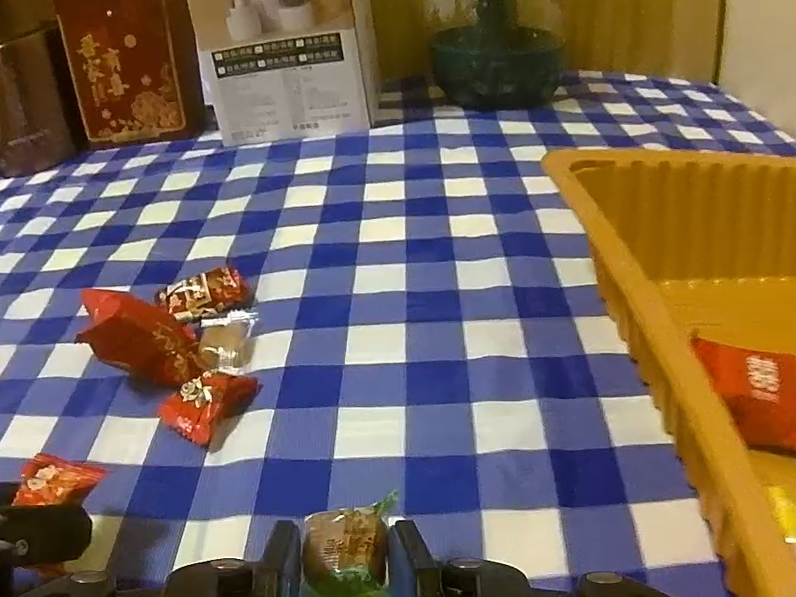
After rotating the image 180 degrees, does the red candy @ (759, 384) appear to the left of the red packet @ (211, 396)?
yes

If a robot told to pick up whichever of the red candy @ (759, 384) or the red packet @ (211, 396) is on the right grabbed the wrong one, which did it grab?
the red packet

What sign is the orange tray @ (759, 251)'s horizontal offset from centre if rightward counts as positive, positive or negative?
positive

